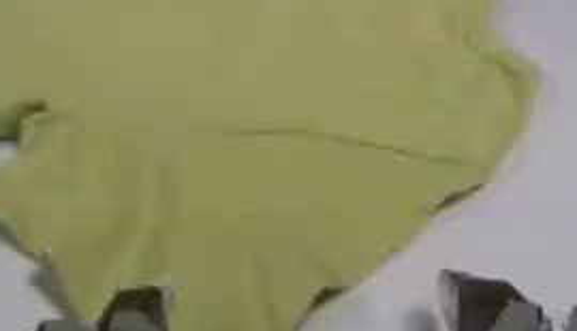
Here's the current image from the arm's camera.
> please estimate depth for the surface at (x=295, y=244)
Approx. 25.9 centimeters
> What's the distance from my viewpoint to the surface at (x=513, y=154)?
Approx. 32.6 centimeters
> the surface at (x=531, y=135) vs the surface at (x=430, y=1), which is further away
The surface at (x=430, y=1)
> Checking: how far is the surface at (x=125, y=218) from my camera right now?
Approx. 26.8 centimeters
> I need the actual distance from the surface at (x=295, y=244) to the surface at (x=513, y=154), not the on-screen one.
Approx. 12.6 centimeters
